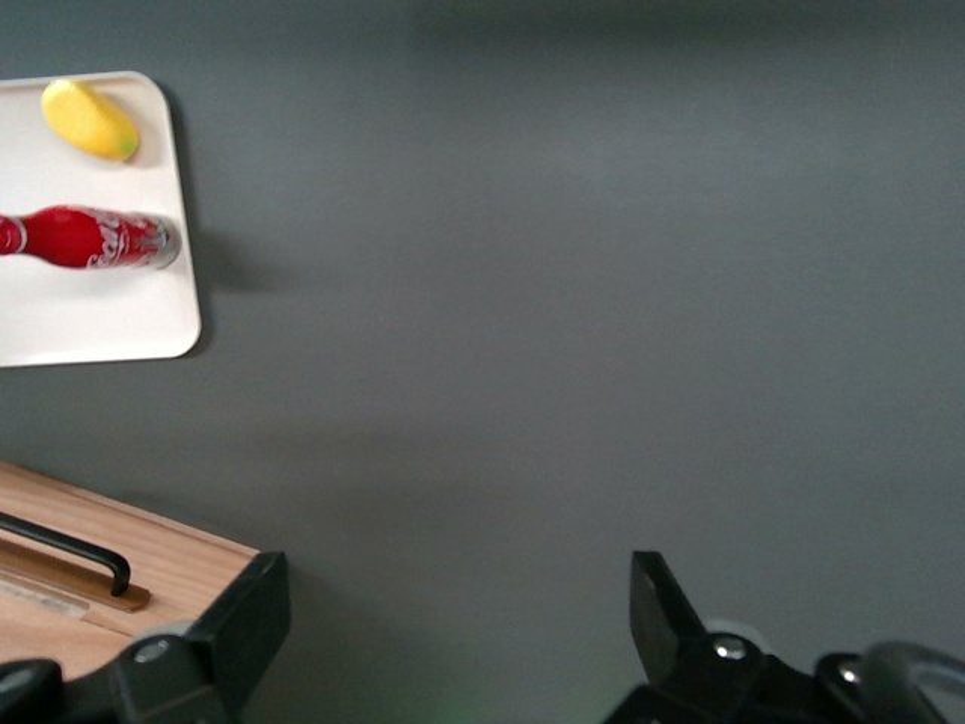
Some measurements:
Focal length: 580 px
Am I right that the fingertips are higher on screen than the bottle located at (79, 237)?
no
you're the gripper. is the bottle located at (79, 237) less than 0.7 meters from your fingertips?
yes
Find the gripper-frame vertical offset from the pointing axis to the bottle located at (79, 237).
up by 0.112 meters
